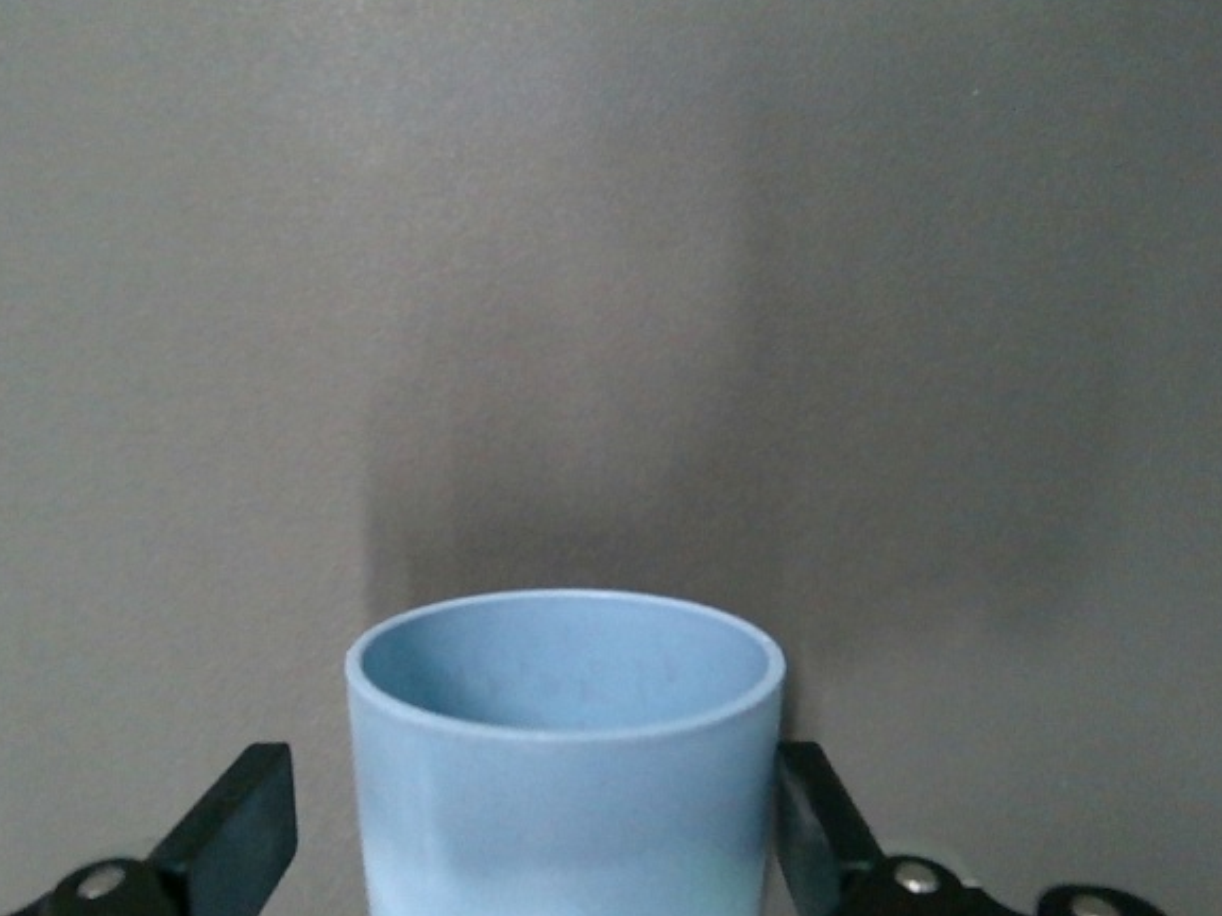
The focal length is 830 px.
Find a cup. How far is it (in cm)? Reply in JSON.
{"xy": [564, 749], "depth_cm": 11.6}
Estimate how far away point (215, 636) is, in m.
0.190
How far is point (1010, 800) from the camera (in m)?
0.179
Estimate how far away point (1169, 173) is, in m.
0.173
